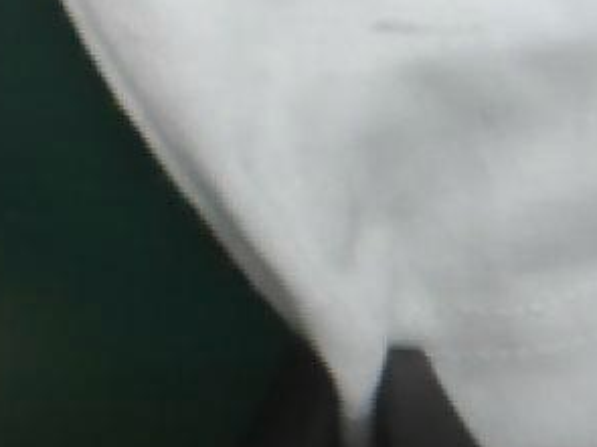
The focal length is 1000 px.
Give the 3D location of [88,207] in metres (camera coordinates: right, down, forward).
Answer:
(-0.024, -0.002, 0.118)

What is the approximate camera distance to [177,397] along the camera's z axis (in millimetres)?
127

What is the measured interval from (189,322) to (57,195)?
2.2 centimetres

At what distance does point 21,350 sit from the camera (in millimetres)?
124

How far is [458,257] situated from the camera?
119mm

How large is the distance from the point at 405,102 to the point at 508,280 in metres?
0.03

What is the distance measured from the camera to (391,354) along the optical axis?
0.375 feet

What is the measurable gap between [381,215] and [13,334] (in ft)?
0.15

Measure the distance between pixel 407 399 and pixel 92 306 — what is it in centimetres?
4.2

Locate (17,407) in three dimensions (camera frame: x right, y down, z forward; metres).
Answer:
(-0.034, 0.022, 0.127)

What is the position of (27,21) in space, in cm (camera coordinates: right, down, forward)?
(-2.9, -2.2, 10.9)

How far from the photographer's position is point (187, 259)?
0.12 meters

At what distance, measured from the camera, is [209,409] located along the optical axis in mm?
128

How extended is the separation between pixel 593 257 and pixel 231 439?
0.166 feet

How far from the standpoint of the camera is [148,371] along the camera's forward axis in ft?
0.41

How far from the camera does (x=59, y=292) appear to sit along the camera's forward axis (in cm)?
12.1

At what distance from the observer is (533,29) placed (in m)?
0.11
